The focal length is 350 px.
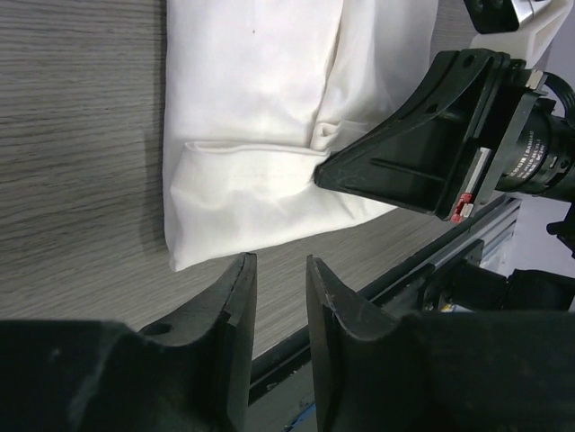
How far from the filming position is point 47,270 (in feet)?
0.487

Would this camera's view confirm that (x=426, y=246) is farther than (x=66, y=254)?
Yes

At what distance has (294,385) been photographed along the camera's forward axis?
1.014ft

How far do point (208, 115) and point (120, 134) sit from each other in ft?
0.134

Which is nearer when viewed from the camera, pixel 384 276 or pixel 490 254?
pixel 384 276

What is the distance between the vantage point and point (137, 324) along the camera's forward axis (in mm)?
186

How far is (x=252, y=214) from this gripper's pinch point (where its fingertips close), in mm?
54

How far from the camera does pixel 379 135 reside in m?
0.221

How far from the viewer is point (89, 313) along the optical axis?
0.545 ft

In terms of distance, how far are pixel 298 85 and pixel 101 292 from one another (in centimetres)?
15.2

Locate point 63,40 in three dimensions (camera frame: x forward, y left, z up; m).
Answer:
(0.131, 0.085, 0.067)

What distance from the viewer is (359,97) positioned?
8.91 inches

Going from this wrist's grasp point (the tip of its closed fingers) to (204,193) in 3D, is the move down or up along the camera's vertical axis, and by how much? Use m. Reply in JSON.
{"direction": "up", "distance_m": 0.030}

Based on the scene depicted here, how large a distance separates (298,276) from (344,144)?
0.104 m

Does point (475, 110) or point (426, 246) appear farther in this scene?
point (426, 246)

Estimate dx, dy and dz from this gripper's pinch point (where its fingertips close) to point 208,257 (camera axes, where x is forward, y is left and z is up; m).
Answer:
(0.035, 0.038, -0.003)

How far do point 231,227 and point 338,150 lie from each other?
9.1 cm

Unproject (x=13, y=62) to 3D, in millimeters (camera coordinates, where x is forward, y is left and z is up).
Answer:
(123, 97, 55)

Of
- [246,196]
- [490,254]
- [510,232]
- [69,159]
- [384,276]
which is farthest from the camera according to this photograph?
[510,232]

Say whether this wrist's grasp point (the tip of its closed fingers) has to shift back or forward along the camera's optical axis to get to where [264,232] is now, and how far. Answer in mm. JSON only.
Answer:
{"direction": "forward", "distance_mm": 56}

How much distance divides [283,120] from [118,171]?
0.311 ft

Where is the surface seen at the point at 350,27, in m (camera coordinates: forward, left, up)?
(0.208, -0.037, 0.113)

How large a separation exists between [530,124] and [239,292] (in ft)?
0.716

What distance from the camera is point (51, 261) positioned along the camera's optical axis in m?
0.149

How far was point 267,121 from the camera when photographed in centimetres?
19.7

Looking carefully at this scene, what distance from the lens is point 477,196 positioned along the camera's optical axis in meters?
0.216

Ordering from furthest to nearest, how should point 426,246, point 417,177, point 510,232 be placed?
point 510,232, point 426,246, point 417,177
